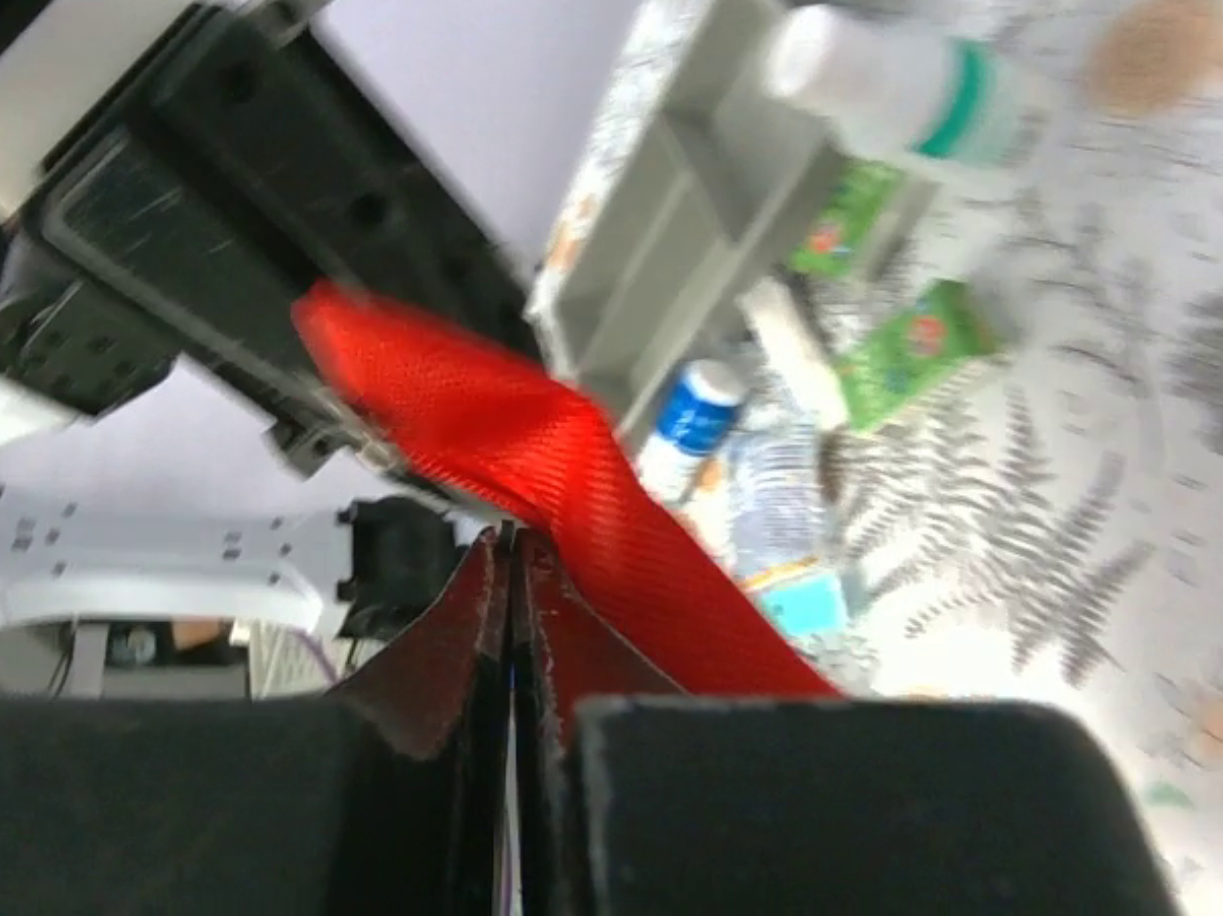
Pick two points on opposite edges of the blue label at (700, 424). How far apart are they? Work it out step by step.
Actual size ≈ 3.2 cm
Edges: (665, 407), (723, 436)
Size in the image = √((723 − 665)² + (436 − 407)²) = 65 px
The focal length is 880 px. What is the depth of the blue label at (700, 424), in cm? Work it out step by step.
Distance from the camera = focal length × actual size ÷ size in the image = 880 × 3.2 ÷ 65 = 43.3 cm
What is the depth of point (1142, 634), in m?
0.250
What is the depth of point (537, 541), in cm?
13.0
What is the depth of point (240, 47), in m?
0.155
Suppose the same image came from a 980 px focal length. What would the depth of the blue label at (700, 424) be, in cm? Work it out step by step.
Distance from the camera = focal length × actual size ÷ size in the image = 980 × 3.2 ÷ 65 = 48.2 cm
